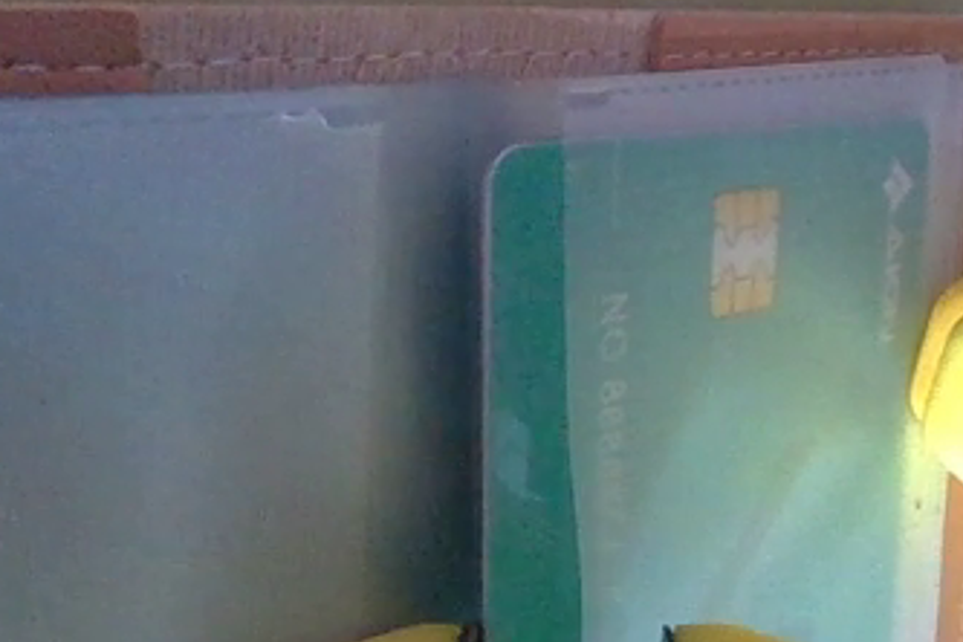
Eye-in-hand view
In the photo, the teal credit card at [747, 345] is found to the right of the gripper.
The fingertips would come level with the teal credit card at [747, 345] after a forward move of 18 mm.
